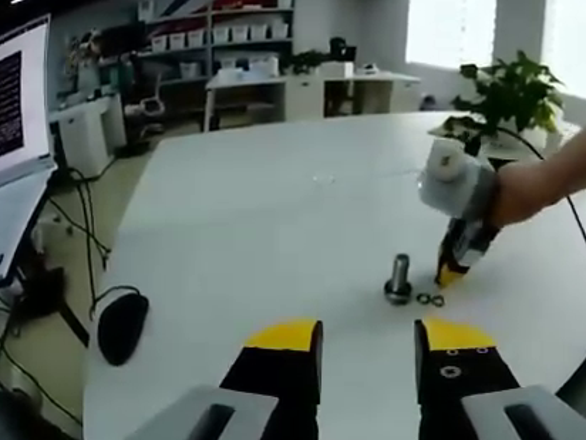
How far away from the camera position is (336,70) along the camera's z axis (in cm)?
288.9

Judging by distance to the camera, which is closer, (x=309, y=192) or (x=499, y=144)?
(x=309, y=192)

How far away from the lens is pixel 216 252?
47.9 cm

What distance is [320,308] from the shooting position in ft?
1.200

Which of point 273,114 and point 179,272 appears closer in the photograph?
point 179,272

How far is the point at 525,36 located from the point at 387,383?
302.5 centimetres

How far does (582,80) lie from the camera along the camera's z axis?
53.17 inches

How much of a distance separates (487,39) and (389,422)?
355.0 cm

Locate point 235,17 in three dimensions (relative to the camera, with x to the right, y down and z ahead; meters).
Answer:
(-1.203, -3.393, 4.330)

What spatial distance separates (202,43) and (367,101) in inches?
122.66

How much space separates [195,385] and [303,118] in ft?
9.857

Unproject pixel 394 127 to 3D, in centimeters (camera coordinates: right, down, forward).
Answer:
(38.3, -35.4, 106.6)

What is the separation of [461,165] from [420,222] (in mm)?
268

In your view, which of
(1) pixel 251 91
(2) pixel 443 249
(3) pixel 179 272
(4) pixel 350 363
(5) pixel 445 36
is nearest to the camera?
(4) pixel 350 363

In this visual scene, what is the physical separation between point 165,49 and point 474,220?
219.57 inches

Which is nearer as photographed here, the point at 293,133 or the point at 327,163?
the point at 327,163

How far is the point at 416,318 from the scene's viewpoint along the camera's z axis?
33.0 centimetres

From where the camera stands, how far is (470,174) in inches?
9.99

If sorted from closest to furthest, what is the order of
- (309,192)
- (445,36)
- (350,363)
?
(350,363) < (309,192) < (445,36)

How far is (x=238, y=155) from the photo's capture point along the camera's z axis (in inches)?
33.75

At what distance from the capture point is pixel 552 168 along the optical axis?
8.14 inches

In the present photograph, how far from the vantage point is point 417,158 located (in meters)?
0.774

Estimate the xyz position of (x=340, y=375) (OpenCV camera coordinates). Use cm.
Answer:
(4.1, 16.2, 28.2)
